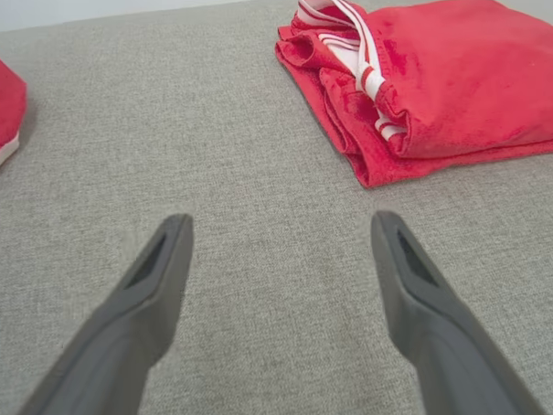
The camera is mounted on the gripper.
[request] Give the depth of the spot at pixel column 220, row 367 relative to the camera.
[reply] The camera is 16.7 cm from the spot at pixel column 220, row 367.
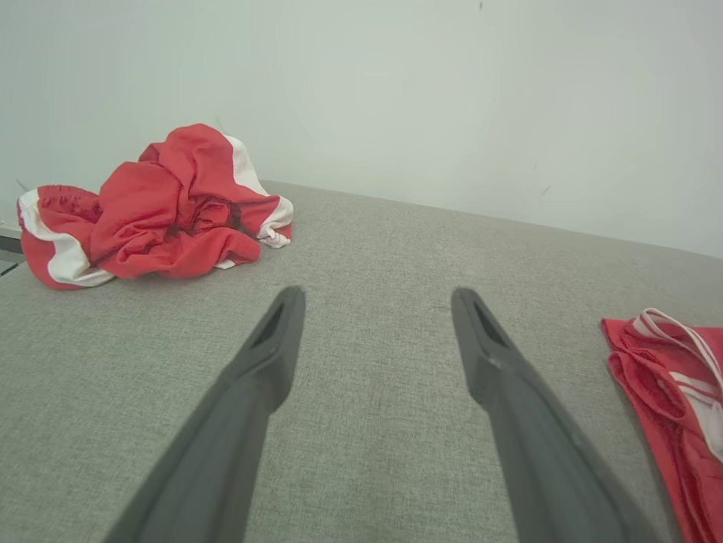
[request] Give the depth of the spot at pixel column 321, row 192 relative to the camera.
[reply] The camera is 47.5 cm from the spot at pixel column 321, row 192.
